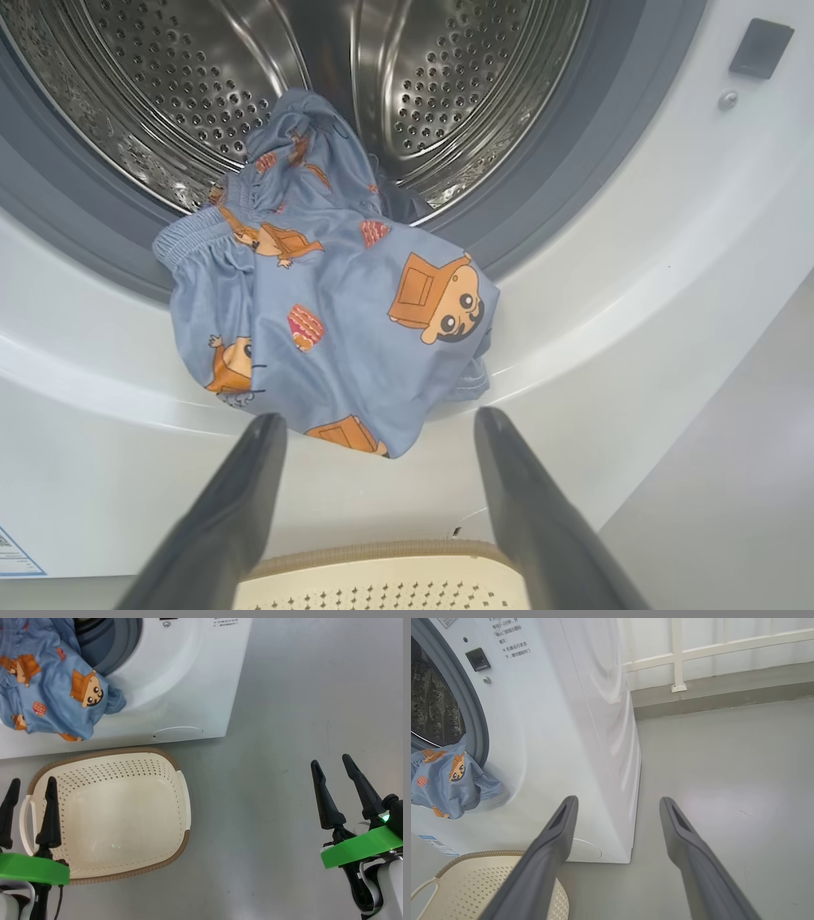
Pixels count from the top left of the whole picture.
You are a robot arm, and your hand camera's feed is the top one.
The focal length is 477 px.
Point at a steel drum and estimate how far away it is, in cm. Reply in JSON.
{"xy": [452, 79], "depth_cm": 49.6}
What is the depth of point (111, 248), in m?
0.221
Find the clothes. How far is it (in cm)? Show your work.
Location: (380, 420)
Endpoints: (217, 395), (405, 223)
Span in pixels = sqrt((405 - 217)^2 + (395 - 223)^2) = 255 px
Actual span ≈ 12.5 cm
Distance from the camera = focal length * actual span / span in pixels = 477 * 12.5 / 255 = 23.4 cm
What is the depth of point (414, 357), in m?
0.220
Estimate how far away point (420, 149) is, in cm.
52.9
